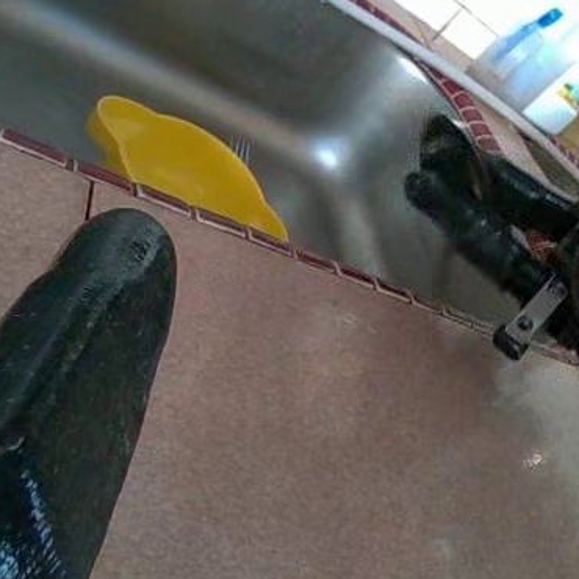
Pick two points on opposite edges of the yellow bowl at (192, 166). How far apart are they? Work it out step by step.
Physical span ≈ 12.1 cm
Edge pixels: (87, 125), (263, 195)
Span in the image = √((263 − 87)² + (195 − 125)²) = 189 px
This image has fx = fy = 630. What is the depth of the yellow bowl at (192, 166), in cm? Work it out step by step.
Distance from the camera = focal length × physical span ÷ span in the image = 630 × 12.1 ÷ 189 = 40.3 cm
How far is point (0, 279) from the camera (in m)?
0.136
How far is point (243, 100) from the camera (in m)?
0.532
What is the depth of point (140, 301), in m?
0.080
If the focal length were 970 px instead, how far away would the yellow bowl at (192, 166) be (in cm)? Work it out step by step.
Distance from the camera = focal length × physical span ÷ span in the image = 970 × 12.1 ÷ 189 = 62.1 cm
